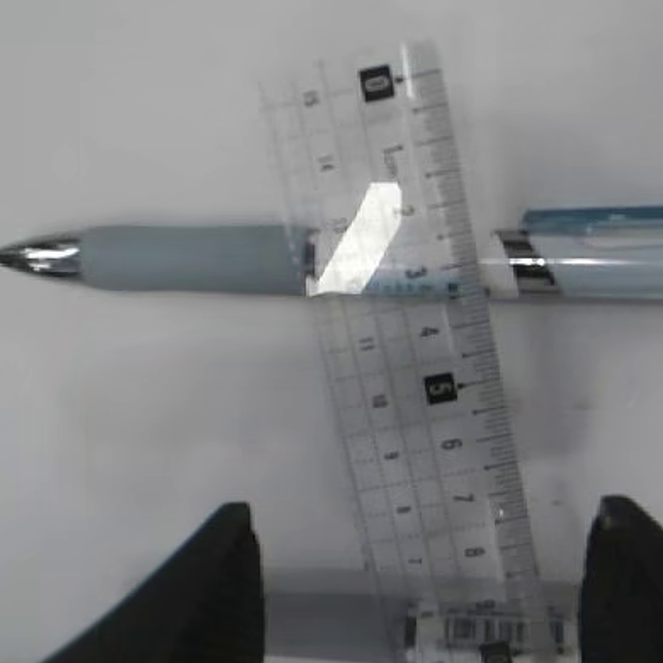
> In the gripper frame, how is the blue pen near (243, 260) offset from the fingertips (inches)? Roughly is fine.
left by 1, up by 1, forward by 1
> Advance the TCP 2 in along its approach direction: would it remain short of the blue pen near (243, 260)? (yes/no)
no
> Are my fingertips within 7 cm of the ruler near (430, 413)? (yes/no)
yes
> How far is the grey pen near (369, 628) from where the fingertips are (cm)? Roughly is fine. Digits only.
4
